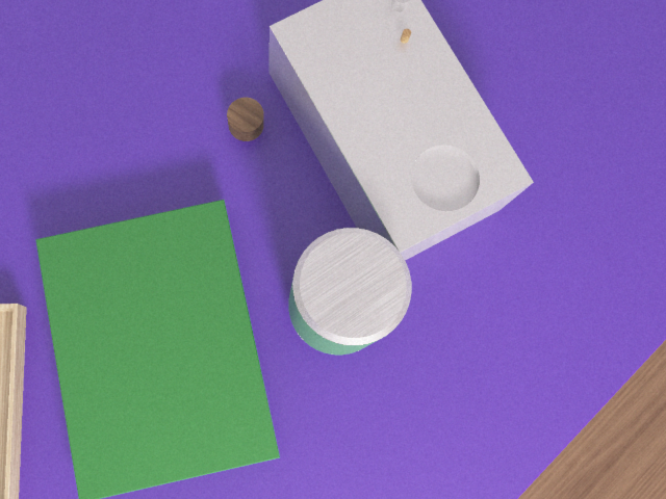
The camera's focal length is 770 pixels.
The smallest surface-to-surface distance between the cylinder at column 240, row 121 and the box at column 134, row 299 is 5.6 centimeters.
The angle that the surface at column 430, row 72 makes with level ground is 0 deg.
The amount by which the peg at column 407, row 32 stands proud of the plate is 1.0 centimeters.
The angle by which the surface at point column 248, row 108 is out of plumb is 90 deg.
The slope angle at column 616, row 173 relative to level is 0 deg.
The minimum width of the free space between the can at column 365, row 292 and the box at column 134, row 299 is 2.9 centimeters.
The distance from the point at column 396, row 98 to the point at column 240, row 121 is 12.4 centimeters.
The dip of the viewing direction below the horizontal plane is 78 deg.
